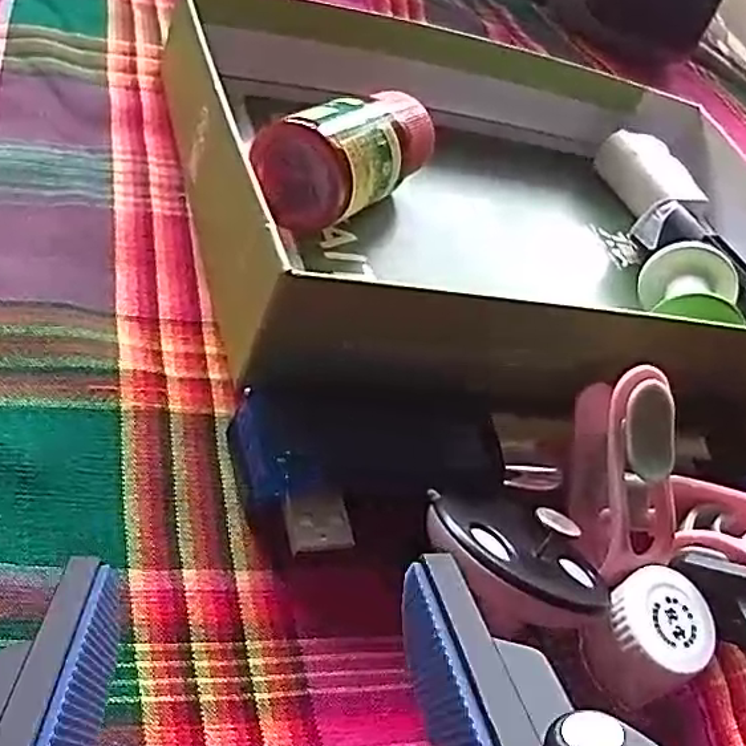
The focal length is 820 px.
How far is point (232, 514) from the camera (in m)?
0.163
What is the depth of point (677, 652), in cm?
14.6
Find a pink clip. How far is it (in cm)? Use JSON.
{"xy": [636, 475], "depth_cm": 16.4}
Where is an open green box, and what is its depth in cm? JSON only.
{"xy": [523, 336], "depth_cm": 18.0}
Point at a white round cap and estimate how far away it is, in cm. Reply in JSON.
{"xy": [663, 621], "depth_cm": 15.0}
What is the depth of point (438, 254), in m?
0.237
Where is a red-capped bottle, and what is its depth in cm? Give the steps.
Position in the image: (344, 157)
Opposite edges: (323, 104), (370, 206)
Apparent size = √((370 - 323)² + (206 - 104)²) = 112 px
Actual size ≈ 3.0 cm
Distance from the camera = focal length × actual size / apparent size = 820 × 3.0 / 112 = 22.0 cm
